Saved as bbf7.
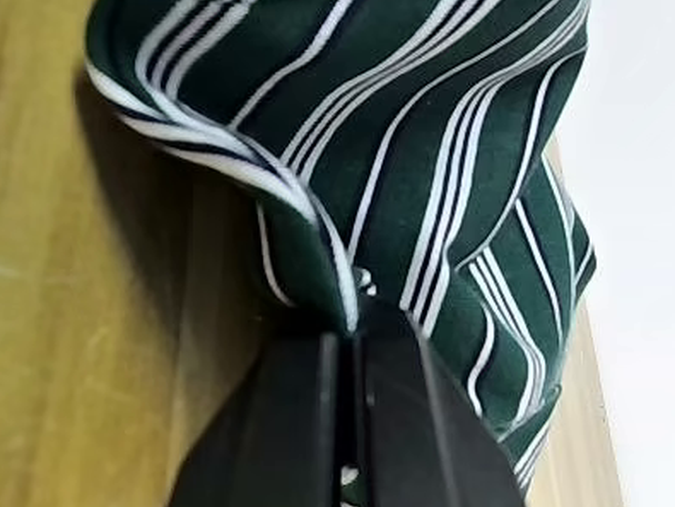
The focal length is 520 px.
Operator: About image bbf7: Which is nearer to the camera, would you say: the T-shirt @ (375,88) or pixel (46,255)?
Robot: That would be pixel (46,255).
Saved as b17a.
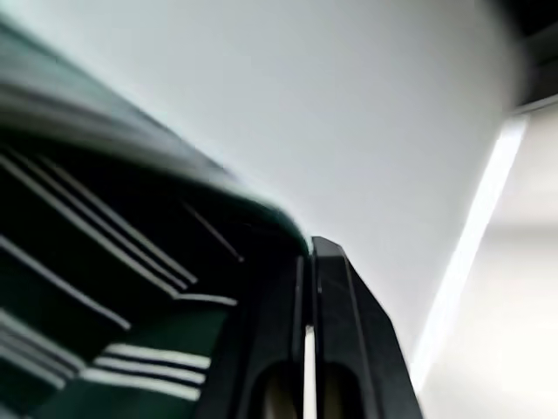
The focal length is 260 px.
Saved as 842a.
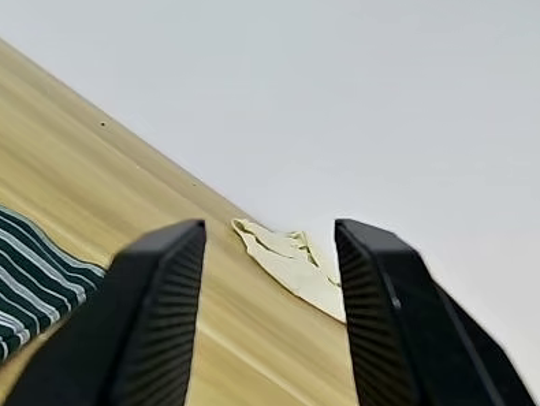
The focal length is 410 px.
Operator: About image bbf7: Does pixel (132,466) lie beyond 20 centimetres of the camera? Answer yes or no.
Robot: no
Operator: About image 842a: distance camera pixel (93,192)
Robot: 41.5 centimetres.
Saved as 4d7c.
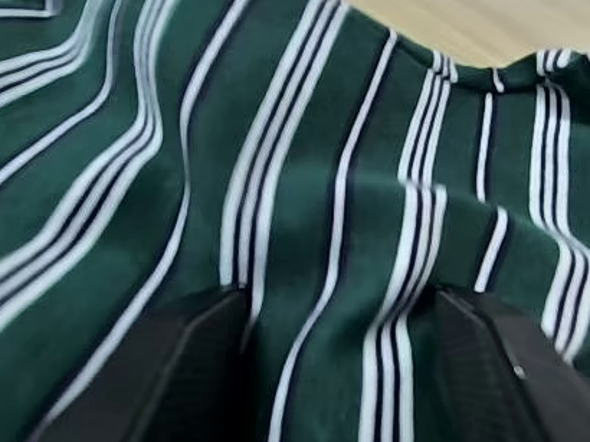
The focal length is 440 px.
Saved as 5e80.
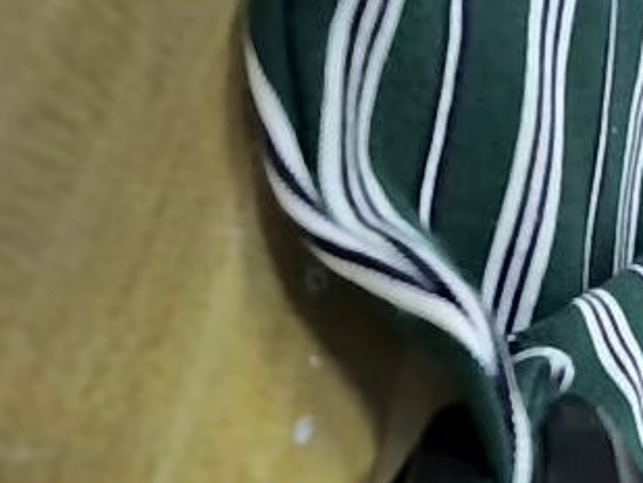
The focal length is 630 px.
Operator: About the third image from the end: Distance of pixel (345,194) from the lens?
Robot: Maybe 64.7 centimetres.
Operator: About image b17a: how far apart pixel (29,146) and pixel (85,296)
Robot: Somewhere around 8.6 centimetres.
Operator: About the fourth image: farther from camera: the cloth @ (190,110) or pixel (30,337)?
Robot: Farther: the cloth @ (190,110)
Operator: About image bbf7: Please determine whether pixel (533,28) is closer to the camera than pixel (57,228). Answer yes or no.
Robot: no
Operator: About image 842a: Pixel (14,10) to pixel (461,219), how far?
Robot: Best guess: 74.4 centimetres.
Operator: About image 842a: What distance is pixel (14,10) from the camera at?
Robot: About 59.7 centimetres.
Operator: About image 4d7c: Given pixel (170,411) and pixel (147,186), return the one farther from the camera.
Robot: I'd go with pixel (147,186).
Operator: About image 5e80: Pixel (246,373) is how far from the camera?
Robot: 9.1 centimetres.
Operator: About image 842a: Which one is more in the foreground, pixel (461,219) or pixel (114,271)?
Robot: Should be pixel (114,271).
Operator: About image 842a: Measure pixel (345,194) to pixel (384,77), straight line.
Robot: Around 17.8 centimetres.
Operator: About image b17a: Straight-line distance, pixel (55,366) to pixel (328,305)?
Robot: I get 17.4 centimetres.
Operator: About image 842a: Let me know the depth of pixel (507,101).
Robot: Close to 61.5 centimetres.
